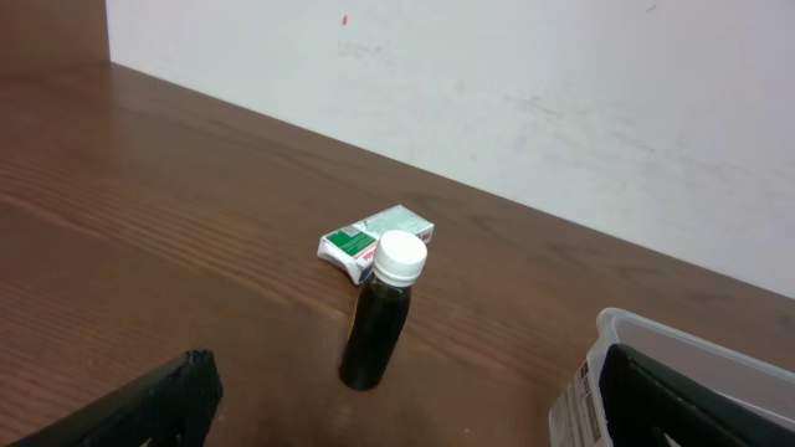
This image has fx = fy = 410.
Width-wise, the dark bottle seen at column 401, row 252 comes in at 32 millimetres.
